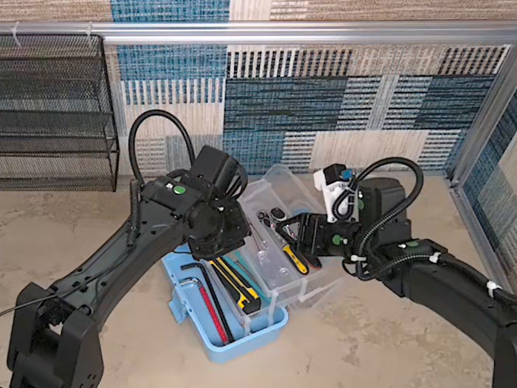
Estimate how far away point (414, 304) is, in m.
1.021
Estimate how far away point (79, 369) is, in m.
0.551
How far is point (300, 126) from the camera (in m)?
1.176
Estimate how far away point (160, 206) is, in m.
0.658
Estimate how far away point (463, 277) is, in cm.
60.6
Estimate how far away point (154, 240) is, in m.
0.629
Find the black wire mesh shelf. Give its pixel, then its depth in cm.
(11, 112), 112.6 cm
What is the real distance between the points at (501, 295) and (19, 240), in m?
0.914
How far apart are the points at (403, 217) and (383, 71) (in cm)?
47.2
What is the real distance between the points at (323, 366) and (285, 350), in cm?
7.2
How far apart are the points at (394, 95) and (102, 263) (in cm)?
81.6
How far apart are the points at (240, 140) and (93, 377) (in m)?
0.749
